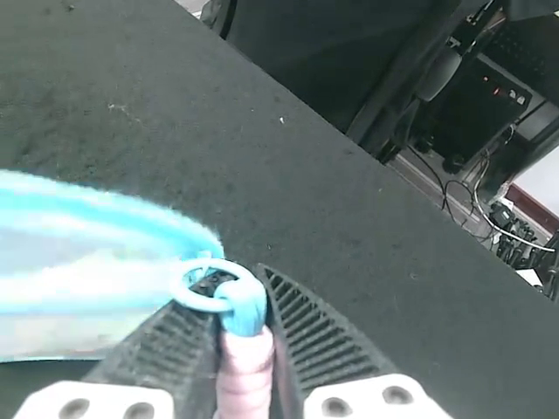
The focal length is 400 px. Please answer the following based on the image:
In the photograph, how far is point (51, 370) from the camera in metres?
0.254

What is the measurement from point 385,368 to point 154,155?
0.338 meters

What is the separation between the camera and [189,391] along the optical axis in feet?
0.265

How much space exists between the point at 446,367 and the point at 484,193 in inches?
60.20

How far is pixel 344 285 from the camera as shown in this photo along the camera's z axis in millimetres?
363

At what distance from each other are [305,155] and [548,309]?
300 millimetres

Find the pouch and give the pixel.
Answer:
(79, 263)

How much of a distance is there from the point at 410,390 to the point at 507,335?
1.225 ft

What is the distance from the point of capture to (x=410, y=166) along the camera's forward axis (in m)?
1.698

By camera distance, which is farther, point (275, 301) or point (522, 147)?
point (522, 147)

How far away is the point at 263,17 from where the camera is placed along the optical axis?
2.131ft

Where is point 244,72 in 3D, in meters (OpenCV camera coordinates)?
(-0.035, -0.163, 0.480)

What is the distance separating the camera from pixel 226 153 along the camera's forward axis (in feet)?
1.337

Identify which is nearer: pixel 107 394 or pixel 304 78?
pixel 107 394

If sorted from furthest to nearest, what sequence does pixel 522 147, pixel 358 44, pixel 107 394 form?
pixel 522 147
pixel 358 44
pixel 107 394

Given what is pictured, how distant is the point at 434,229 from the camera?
0.428 metres

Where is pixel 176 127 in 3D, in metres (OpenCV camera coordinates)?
(-0.100, -0.082, 0.408)

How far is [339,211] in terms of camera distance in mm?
406
